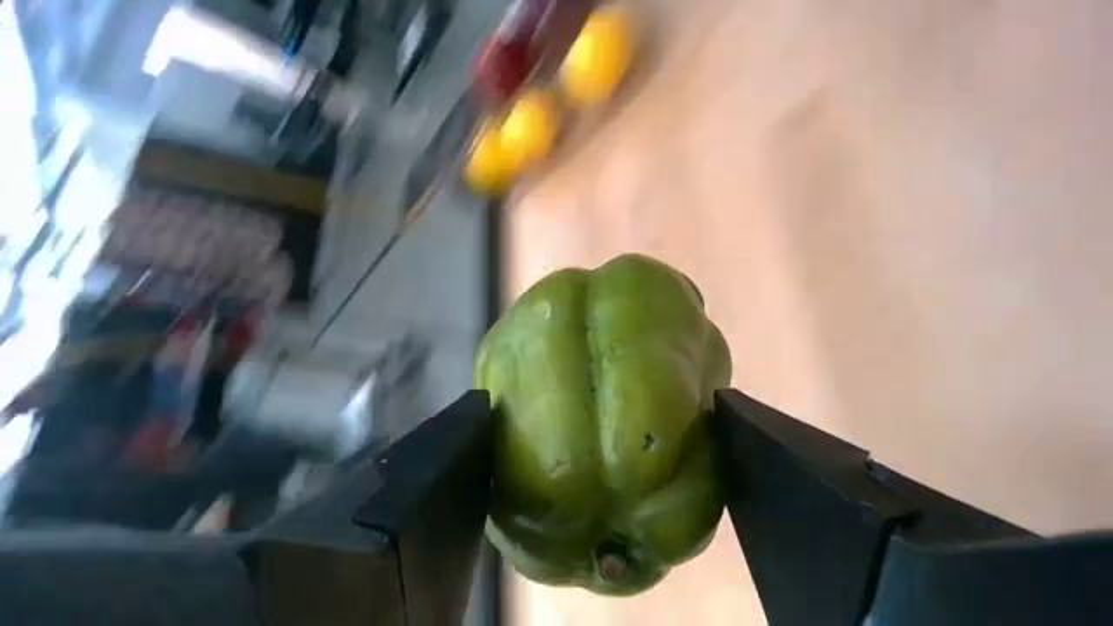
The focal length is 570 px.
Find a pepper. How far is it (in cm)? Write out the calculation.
Position in the image: (604, 353)
Opposite edges: (602, 266), (602, 593)
Apparent size = 593 - 266 = 327 px
True size: about 6.2 cm
Distance from the camera = focal length * true size / apparent size = 570 * 6.2 / 327 = 10.8 cm
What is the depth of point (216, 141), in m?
4.64
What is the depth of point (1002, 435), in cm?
22.0
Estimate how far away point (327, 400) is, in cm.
348.3
